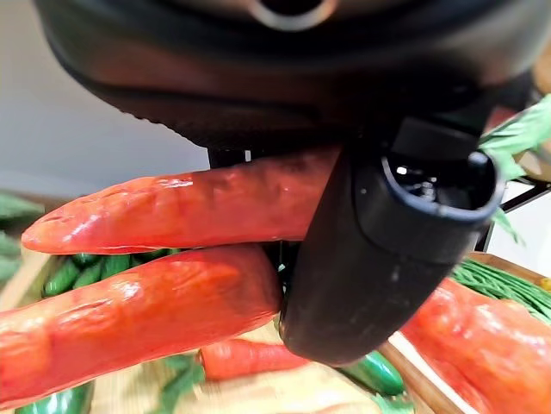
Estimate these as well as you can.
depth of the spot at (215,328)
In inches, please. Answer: 2.8
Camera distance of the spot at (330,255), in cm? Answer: 6.3
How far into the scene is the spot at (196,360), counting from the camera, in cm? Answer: 25.6
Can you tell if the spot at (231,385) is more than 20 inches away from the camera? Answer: no
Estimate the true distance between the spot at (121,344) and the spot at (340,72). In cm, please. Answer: 8.1
